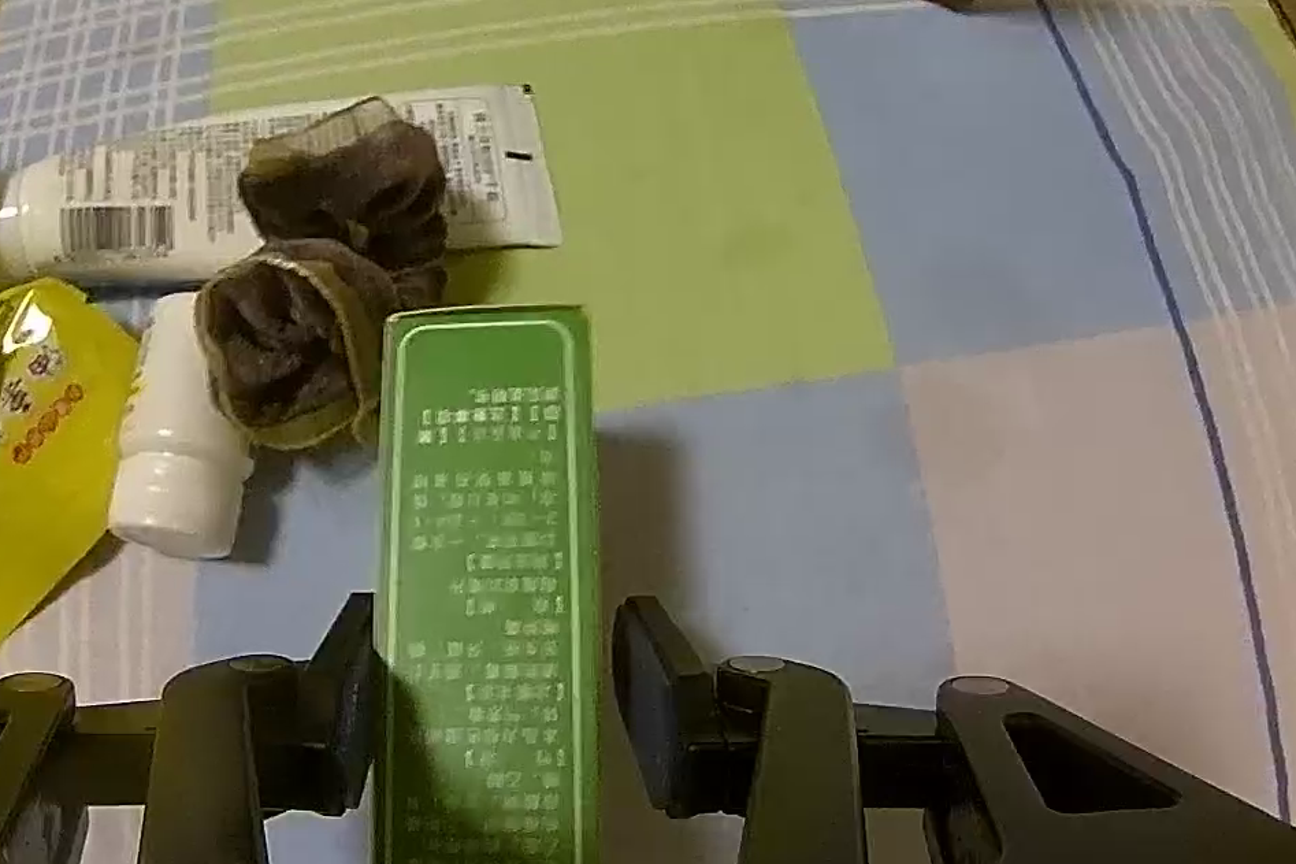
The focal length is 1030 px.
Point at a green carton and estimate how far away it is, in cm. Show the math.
Pixel: (490, 574)
Endpoints: (379, 603), (597, 606)
Size in pixels = √((597 − 379)² + (606 − 603)²) = 218 px
Real size ≈ 2.6 cm
Distance from the camera = focal length × real size ÷ size in pixels = 1030 × 2.6 ÷ 218 = 12.3 cm
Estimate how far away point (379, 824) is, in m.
0.113
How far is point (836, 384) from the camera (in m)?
0.204
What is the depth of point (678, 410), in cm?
20.6
